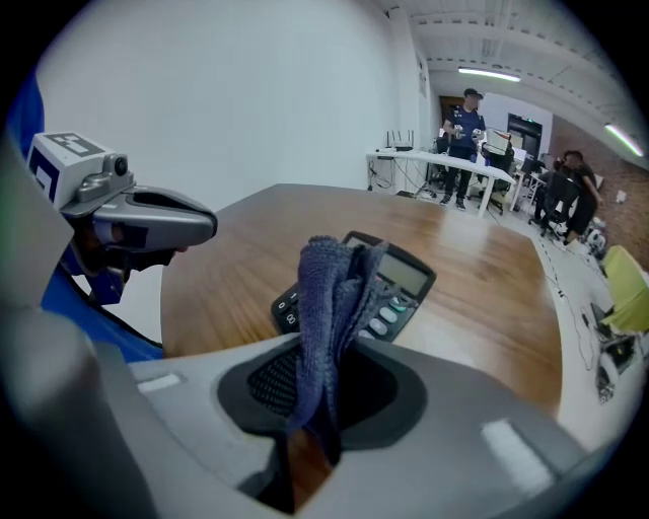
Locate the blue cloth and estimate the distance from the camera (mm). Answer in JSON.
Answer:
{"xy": [331, 303], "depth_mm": 74}

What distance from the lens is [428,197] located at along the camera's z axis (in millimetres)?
2129

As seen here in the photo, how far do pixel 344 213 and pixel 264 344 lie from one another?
0.327 m

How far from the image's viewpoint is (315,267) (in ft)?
0.257

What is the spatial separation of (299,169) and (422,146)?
217.3 centimetres

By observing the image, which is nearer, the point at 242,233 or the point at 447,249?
the point at 447,249

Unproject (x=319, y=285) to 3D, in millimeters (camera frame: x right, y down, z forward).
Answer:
(-3, 13, 75)

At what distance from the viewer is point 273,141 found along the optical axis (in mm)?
643

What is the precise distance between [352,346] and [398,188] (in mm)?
2152

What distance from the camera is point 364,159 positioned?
123.7 cm

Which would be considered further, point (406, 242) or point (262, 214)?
point (262, 214)

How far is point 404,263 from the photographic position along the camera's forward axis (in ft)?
0.488

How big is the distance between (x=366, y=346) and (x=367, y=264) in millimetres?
47

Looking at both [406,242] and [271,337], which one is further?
[406,242]

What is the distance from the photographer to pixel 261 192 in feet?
2.193

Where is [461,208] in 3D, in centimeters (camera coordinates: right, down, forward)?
(207.5, -78.5, 179.8)

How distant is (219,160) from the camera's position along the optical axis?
511 millimetres

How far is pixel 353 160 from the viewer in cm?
113.8
